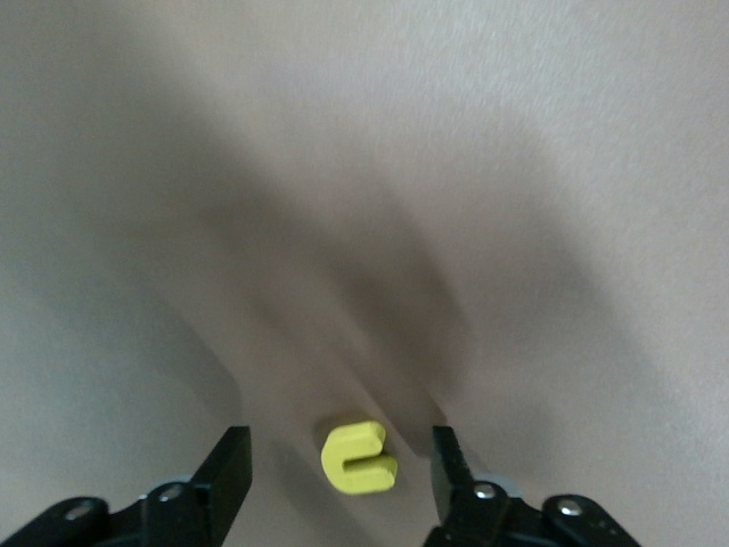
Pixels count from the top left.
the spot at pixel <657, 270> distance from lens (millimeters): 126
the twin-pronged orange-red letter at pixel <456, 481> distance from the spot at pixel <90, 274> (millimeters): no twin-pronged orange-red letter in view
line length the spot at pixel <491, 441> to the spot at pixel <441, 71> (millimeters): 119
the yellow arch letter distance from lens (millimeters): 161
